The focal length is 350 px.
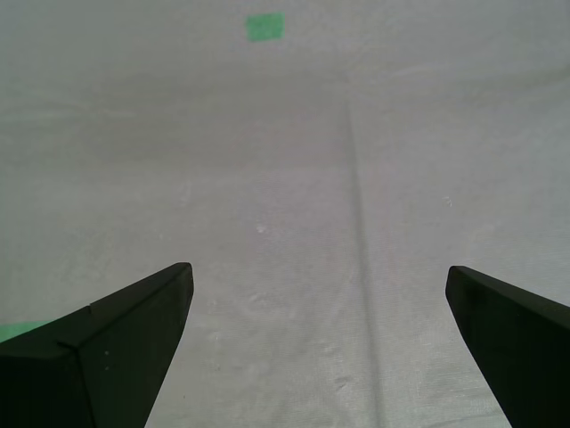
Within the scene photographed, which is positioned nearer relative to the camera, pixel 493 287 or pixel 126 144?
pixel 493 287

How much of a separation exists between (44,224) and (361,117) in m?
0.246

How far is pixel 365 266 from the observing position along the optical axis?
24.7cm

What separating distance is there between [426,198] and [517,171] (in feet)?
0.235

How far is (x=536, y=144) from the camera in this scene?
253mm

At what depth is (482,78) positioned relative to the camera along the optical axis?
0.257 m

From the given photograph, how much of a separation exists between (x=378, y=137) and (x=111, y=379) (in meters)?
0.230

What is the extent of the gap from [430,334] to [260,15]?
27.0 centimetres

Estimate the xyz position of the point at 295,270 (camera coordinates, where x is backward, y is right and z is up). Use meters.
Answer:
(-0.247, 0.003, -0.040)

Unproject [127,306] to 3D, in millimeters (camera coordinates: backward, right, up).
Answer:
(-72, -35, -19)

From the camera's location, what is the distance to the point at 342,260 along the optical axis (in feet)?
0.811

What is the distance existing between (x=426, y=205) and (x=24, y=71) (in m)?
0.317

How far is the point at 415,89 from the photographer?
0.256m

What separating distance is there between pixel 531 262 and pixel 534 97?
12.4cm

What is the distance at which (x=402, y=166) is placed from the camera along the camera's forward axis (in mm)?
252

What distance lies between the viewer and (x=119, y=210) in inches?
9.80

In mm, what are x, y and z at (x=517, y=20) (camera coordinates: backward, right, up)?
(-260, 173, 149)

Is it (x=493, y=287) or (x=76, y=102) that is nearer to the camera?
(x=493, y=287)

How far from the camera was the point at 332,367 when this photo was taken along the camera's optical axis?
0.245 meters

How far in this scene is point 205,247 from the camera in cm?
24.7
